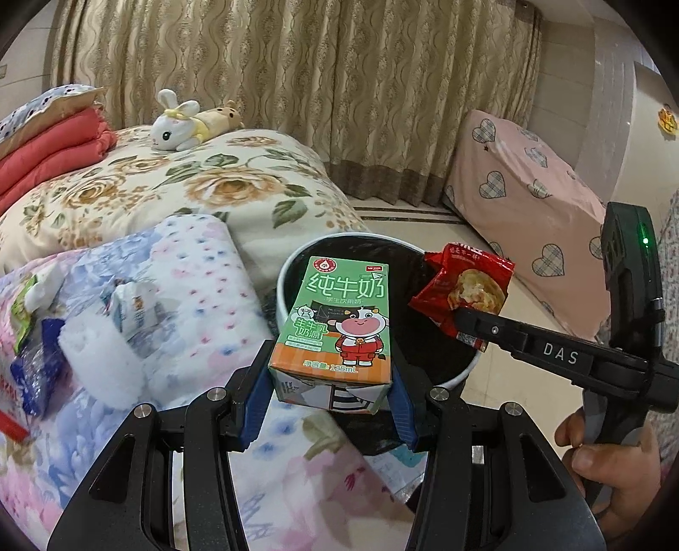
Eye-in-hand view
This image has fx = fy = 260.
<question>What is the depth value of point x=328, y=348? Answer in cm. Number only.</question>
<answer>10.2</answer>
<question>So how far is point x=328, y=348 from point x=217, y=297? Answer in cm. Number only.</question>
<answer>18.2</answer>
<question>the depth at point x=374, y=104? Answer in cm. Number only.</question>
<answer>127.7</answer>
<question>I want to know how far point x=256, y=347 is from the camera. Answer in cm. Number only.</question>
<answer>20.9</answer>
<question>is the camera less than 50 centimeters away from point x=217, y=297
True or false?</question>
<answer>True.</answer>
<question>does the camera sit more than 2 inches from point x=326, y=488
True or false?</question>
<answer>True.</answer>
